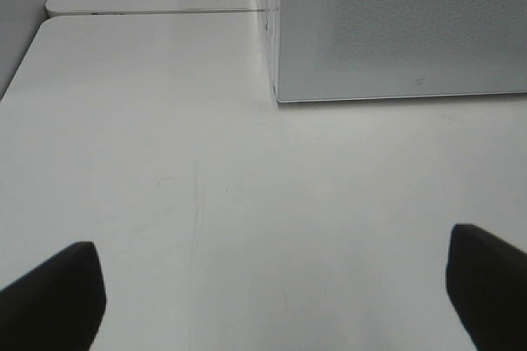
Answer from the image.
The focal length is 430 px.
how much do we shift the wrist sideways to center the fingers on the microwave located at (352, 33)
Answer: Right: 3.5 inches
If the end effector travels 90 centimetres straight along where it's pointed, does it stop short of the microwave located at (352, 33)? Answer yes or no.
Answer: No
